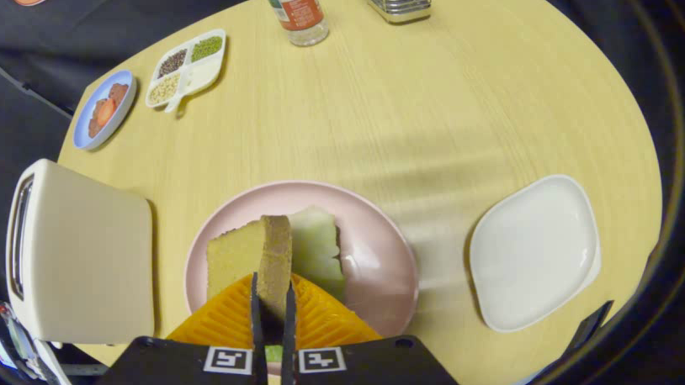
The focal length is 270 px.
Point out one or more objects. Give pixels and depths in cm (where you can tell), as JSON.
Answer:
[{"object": "bread slice", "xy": [250, 254]}, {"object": "divided dish", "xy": [188, 67], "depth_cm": 33.8}, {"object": "leafy greens", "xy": [318, 250], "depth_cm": 21.6}, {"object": "toaster", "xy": [76, 254], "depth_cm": 15.0}]

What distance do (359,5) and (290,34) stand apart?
0.15 m

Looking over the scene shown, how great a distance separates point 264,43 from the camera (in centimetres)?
34.3

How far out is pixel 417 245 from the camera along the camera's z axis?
237 mm

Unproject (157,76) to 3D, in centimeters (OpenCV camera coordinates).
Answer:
(-31.9, -23.0, 35.4)

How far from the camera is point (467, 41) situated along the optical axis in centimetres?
28.1

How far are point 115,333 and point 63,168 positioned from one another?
20.2cm

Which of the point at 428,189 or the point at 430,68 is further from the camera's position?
the point at 430,68

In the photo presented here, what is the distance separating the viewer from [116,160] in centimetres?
33.5

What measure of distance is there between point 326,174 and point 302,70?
0.17 m

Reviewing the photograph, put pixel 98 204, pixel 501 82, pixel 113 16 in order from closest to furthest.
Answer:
pixel 98 204 → pixel 501 82 → pixel 113 16

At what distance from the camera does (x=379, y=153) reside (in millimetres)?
267

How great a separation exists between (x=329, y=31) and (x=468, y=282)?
1.300 feet

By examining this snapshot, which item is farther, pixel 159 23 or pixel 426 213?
pixel 159 23

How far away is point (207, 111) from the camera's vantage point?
0.32 meters

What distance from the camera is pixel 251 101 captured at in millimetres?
314

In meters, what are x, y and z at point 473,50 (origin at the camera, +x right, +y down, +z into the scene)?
(0.186, -0.196, 0.276)

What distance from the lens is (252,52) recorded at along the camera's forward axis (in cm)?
34.1
